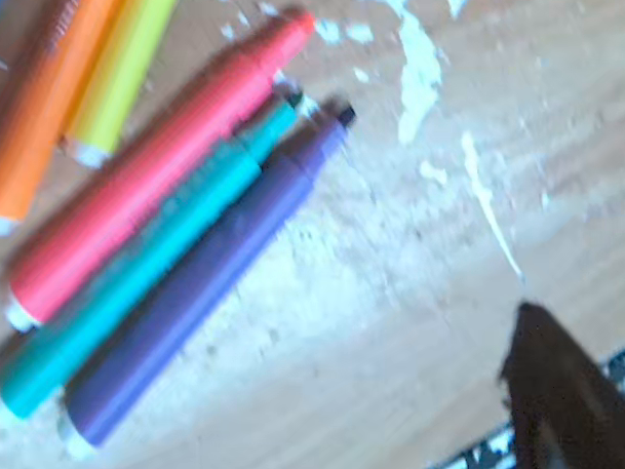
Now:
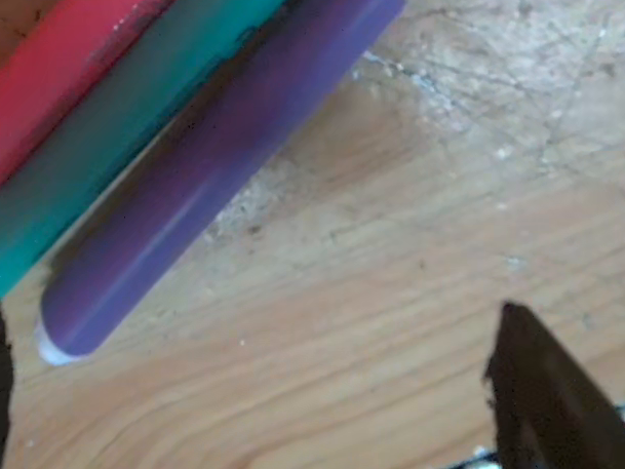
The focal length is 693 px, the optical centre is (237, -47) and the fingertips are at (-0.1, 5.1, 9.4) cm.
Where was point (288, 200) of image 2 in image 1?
[234, 326]
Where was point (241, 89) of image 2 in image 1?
[216, 245]
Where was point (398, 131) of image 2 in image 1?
[304, 275]
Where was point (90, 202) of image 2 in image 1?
[111, 330]
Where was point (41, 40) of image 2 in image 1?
[86, 211]
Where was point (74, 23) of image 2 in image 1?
[112, 199]
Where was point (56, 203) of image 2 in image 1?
[89, 330]
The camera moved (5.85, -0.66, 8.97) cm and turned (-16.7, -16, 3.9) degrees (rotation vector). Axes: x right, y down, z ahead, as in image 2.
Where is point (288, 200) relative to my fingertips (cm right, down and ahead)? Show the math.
Same point in image 1: (234, 326)
Lens distortion: small
Without the rotation = (234, 326) rotated by (16.7, 16, -3.9) degrees = (441, 97)
Shift in x = 441 - 288 = 153 px
Pixels from centre = 441 - 237 = 204 px
Depth = (focal length * move right - pixels from centre * move ahead) / shift = (693 * 5.85 - 204 * 8.97) / 153 = (4054.05 - 1829.88) / 153 = 2224.17 / 153 = 14.5 cm
Right of the camera ≈ 1.1 cm
Down from the camera ≈ 4.8 cm
From the fingertips = (right, down, depth) - fingertips = (1.1, 4.8, 14.5) - (-0.1, 5.1, 9.4) = (1.2, -0.3, 5.1) cm
If I closed now, would that point be between the fingertips? no
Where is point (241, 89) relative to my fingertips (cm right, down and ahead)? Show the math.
Same point in image 1: (216, 245)
Lens distortion: small
Without the rotation = (216, 245) rotated by (16.7, 16, -3.9) degrees = (421, 27)
Shift in x = 421 - 241 = 180 px
Pixels from centre = 421 - 237 = 184 px
Depth = (focal length * move right - pixels from centre * move ahead) / shift = (693 * 5.85 - 184 * 8.97) / 180 = (4054.05 - 1650.48) / 180 = 2403.57 / 180 = 13.4 cm
Right of the camera ≈ 0.1 cm
Down from the camera ≈ 2.4 cm
From the fingertips = (right, down, depth) - fingertips = (0.1, 2.4, 13.4) - (-0.1, 5.1, 9.4) = (0.2, -2.7, 4.0) cm
If I closed now, would that point be between the fingertips? no
